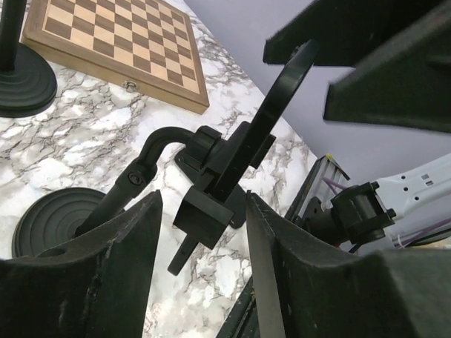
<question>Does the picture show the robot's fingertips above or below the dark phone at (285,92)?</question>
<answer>Below.</answer>
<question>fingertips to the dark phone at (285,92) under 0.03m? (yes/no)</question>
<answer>No.</answer>
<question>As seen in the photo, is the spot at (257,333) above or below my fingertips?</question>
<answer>Below.</answer>
